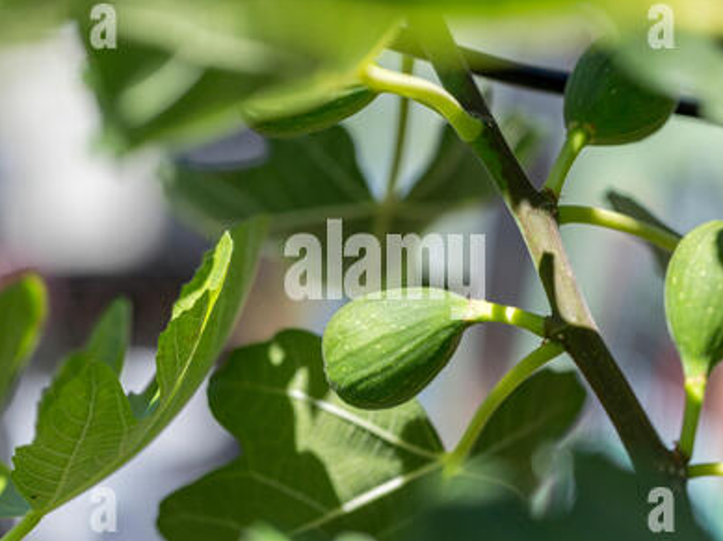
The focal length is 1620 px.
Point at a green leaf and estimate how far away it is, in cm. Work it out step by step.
Position in the image: (333, 450)
Edge pixels: (162, 502), (575, 417)
Size in the image = √((575 - 162)² + (502 - 417)²) = 422 px
True size ≈ 11.2 cm
Distance from the camera = focal length × true size / size in the image = 1620 × 11.2 / 422 = 43.0 cm
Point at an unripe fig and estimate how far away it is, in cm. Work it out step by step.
Position in the image: (394, 343)
Edge pixels: (328, 378), (486, 302)
Size in the image = √((486 - 328)² + (378 - 302)²) = 175 px
True size ≈ 4.0 cm
Distance from the camera = focal length × true size / size in the image = 1620 × 4.0 / 175 = 37.0 cm
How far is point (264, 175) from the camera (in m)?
0.535
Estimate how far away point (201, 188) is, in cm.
52.9
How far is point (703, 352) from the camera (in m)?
0.366
